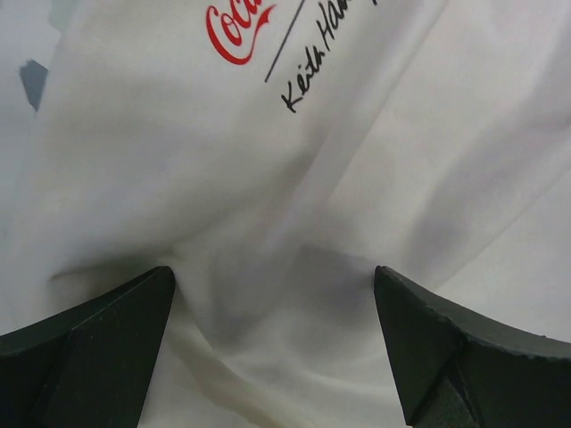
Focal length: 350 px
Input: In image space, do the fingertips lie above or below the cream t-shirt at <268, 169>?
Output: Below.
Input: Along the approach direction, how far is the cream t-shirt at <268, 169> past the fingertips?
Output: About 0.024 metres.
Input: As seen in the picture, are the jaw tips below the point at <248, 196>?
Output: Yes.
